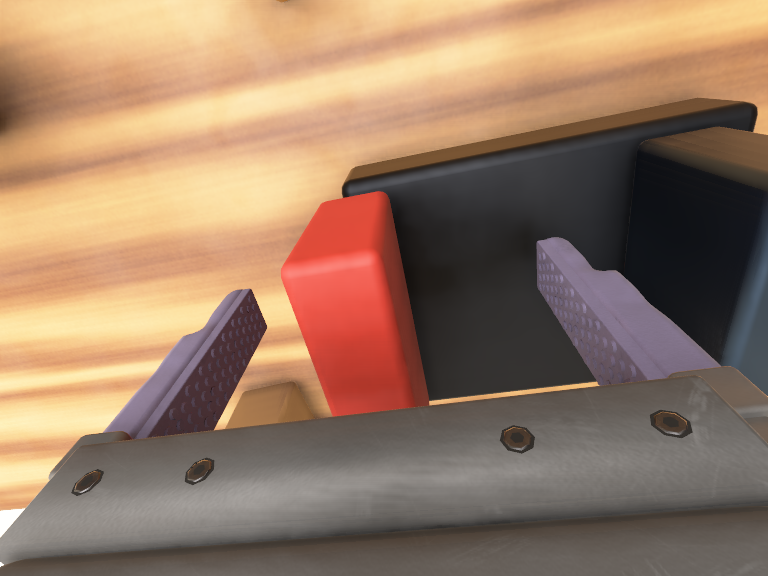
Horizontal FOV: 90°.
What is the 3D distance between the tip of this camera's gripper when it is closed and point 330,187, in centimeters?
7.2

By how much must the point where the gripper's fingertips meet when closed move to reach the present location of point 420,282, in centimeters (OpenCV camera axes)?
(1.4, -0.2, 2.6)

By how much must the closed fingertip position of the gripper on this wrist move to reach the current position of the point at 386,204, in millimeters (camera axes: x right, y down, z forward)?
(-2, -31, -8)

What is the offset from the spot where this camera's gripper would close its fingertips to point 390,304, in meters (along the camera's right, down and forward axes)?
(-0.001, 0.005, -0.041)

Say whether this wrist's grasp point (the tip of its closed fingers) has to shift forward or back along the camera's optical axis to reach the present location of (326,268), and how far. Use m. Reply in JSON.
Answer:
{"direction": "back", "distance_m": 0.048}

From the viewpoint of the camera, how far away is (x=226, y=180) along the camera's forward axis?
0.195m

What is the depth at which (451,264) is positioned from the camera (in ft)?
0.570

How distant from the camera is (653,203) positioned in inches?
5.48

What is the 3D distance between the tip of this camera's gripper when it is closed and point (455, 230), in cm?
3.9

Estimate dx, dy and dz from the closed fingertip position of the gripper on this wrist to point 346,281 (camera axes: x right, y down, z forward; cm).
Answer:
(-1.3, -0.1, -4.7)

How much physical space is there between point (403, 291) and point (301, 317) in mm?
53

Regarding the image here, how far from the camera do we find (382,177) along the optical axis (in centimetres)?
15.8

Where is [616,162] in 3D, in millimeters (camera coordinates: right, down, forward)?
(90, -49, 150)

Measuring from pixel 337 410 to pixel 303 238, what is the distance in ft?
0.193

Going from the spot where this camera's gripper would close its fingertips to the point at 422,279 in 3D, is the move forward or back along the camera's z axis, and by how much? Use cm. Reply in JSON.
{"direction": "forward", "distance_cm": 2.5}

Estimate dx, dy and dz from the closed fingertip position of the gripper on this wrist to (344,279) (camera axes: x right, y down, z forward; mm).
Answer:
(-14, -2, -47)

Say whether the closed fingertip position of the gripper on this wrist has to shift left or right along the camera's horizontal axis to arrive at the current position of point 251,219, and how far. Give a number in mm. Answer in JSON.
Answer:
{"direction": "left", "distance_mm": 73}

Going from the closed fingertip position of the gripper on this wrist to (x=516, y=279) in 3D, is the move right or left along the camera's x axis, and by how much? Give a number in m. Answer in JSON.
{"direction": "right", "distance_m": 0.058}

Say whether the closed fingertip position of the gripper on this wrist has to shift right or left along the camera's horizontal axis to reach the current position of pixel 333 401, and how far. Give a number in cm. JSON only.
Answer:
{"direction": "left", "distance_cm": 2.0}

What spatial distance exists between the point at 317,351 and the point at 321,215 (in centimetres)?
5.1
